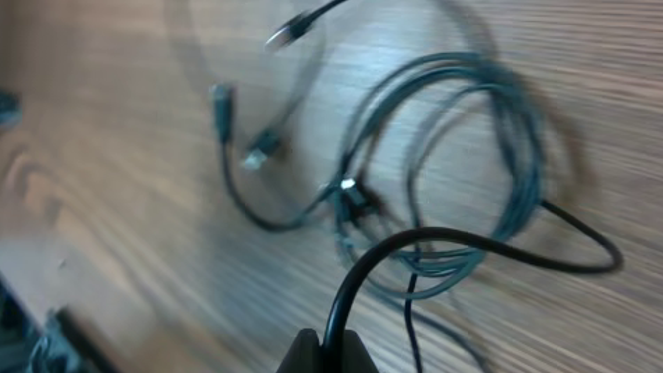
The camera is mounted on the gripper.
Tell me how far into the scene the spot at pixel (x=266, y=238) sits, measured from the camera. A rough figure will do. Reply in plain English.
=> 349 mm, roughly.
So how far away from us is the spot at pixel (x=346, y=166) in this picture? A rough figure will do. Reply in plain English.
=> Estimated at 305 mm.
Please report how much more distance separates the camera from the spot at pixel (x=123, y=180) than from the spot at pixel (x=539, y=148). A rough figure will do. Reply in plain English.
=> Something like 259 mm.
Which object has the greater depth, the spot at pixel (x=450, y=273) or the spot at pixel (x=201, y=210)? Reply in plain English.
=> The spot at pixel (x=201, y=210) is farther.
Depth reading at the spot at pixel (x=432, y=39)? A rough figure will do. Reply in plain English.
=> 272 mm, roughly.
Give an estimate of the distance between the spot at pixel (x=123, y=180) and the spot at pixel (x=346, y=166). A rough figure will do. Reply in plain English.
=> Just about 301 mm.
